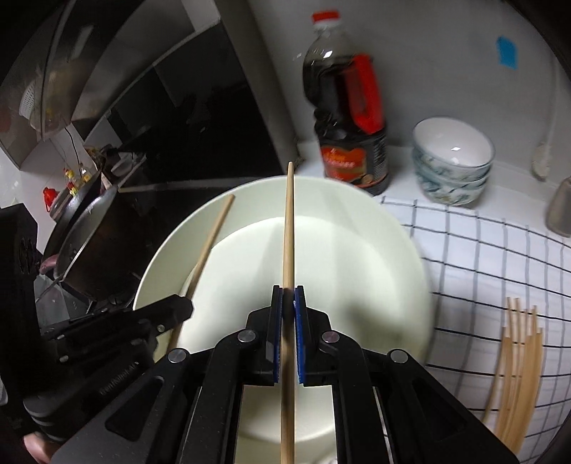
Query: Estimate how far from the lens the point at (311, 409) is. Give it in m. Digits only.
Result: 0.150
Query: How far back from the lens is the point at (438, 220) (m)? Digits only.
Result: 0.230
Query: Which is the closer of the two, the point at (130, 275) or the point at (304, 360)?
Result: point at (304, 360)
Query: Which one's nearer, the point at (281, 84) or the point at (308, 343)?
Result: point at (308, 343)
Query: Find the depth of the point at (284, 57). Give it in m. Digits only.
Result: 0.254
Query: Find the distance between the point at (130, 275) and the point at (281, 84). Give it in m. Digits only.
Result: 0.388
